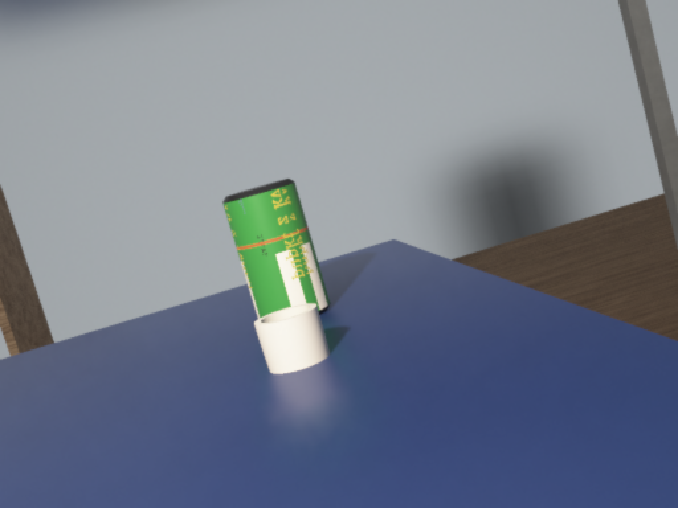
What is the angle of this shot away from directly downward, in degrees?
83°

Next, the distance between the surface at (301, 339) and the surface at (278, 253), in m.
0.164 m

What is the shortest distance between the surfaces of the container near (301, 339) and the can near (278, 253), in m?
0.114 m

